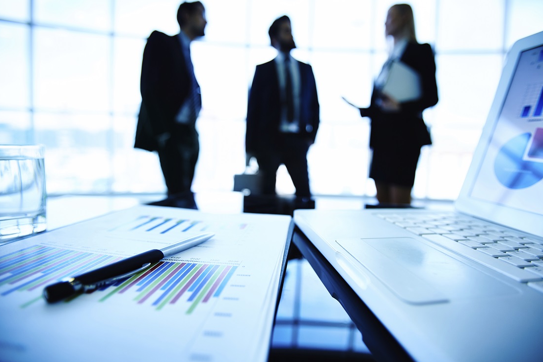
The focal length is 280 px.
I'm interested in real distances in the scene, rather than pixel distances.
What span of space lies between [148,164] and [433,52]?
3623 mm

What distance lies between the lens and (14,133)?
3230mm

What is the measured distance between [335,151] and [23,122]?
3.77 m

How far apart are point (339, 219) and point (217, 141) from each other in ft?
12.0

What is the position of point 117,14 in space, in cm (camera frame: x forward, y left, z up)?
(322, 179, 193)

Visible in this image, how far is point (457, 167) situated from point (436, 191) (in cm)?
49

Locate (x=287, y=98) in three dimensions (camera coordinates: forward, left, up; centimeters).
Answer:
(202, -12, 61)

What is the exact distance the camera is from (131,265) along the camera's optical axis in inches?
9.6

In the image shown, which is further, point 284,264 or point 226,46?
point 226,46

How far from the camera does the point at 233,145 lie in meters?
3.94

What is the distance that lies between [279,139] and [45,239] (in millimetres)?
1640

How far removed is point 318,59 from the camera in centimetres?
352

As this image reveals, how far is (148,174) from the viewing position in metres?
3.90

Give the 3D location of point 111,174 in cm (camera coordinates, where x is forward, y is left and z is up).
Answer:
(351, 199, 8)

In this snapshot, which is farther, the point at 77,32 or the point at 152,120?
the point at 77,32

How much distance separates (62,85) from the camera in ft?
11.1

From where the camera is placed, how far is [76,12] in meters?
3.22

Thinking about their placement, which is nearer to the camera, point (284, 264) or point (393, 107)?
point (284, 264)

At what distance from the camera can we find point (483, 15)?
11.0ft

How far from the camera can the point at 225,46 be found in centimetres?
338

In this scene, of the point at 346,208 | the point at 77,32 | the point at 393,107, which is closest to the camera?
the point at 346,208

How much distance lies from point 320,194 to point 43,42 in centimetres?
371

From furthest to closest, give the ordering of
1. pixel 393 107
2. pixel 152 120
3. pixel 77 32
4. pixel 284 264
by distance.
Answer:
pixel 77 32 > pixel 152 120 > pixel 393 107 > pixel 284 264
